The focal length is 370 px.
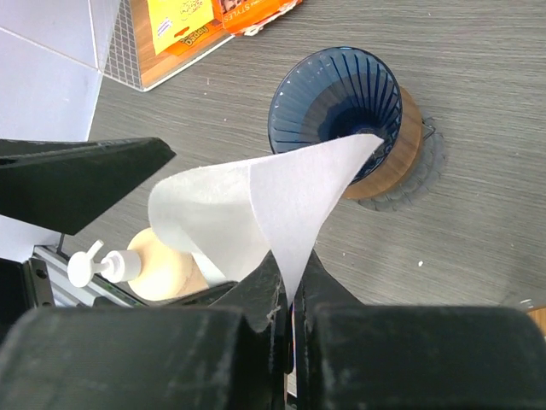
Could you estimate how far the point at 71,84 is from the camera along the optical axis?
687 mm

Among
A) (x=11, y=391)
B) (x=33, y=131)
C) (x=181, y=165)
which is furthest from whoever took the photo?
(x=33, y=131)

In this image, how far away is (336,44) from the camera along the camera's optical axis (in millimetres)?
420

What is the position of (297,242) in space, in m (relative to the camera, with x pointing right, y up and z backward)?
(0.007, -0.011, -0.106)

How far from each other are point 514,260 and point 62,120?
735 millimetres

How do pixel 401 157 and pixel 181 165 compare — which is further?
pixel 181 165

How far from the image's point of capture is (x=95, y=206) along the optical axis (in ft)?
0.668

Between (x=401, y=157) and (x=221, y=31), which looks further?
(x=221, y=31)

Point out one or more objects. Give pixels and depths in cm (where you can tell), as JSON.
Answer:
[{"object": "filter", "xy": [276, 196]}, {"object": "dripper", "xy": [338, 94], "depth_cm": 27.6}]

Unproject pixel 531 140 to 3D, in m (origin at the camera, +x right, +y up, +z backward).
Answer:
(0.231, 0.058, -0.310)

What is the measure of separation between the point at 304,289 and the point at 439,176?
30.3 centimetres

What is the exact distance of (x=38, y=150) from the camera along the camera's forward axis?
6.81 inches

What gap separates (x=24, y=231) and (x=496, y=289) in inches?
29.57

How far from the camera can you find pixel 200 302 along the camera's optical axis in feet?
0.486

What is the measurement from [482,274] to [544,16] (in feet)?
0.785

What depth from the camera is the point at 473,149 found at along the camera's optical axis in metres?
0.336

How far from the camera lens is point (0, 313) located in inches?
6.63

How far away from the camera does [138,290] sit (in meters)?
0.381
